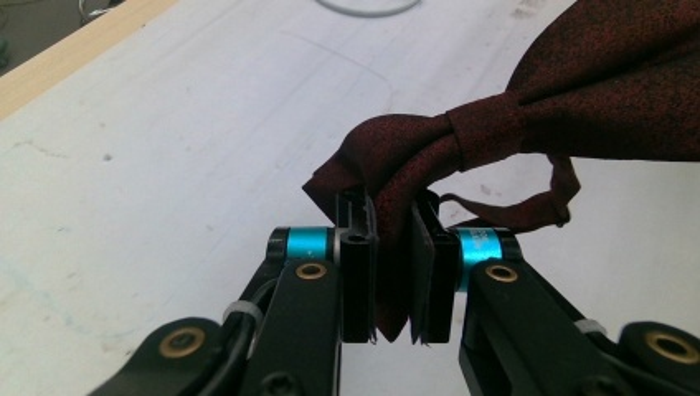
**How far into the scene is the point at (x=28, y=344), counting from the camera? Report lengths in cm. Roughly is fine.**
21 cm

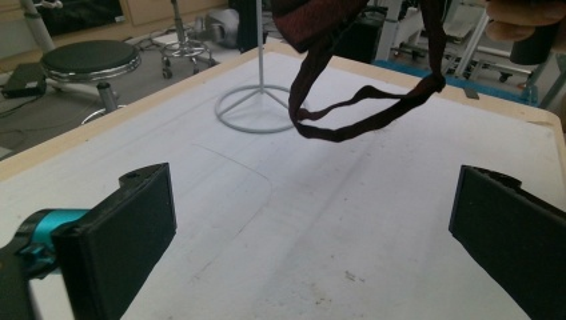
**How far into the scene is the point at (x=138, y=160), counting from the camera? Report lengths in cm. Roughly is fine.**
33 cm

